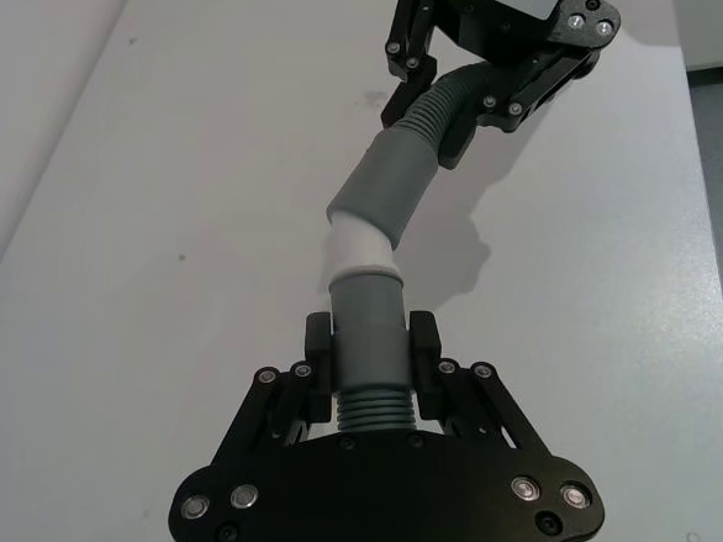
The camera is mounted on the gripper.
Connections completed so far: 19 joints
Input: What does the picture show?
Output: It shows two black grippers holding grey tube pieces with a white part between them, above a pale surface.
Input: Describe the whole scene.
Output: Two black robotic grippers hold grey, partly ribbed tube pieces over a pale, smooth surface. A white section sits between the two grey pieces, and the upper one is tilted at an angle. One gripper is at the bottom of the view and the other reaches in from the top.
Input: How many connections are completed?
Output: 19 joints
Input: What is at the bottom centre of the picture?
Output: It is a black robotic gripper with two jaws.
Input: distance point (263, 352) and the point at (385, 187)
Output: approximately 5.5 inches
